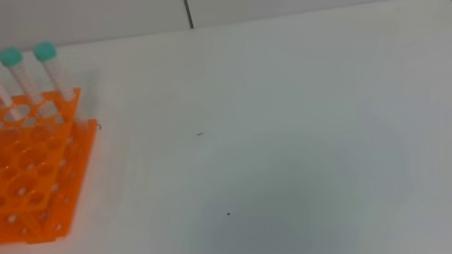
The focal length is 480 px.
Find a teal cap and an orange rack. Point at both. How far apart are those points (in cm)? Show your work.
Teal cap: pixel (44, 51), depth ≈ 48.1 cm
Orange rack: pixel (44, 152), depth ≈ 47.7 cm
Offset across the image ≈ 10.0 cm
Depth offset = 48.1 - 47.7 = 0.4 cm
Distance = √(offset across the image² + depth offset²) = √(10.0² + 0.4²) = 10.0 cm
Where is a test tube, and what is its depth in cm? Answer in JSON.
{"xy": [13, 59], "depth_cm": 48.2}
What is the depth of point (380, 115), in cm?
52.4
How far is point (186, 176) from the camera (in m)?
0.501
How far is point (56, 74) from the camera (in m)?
0.502
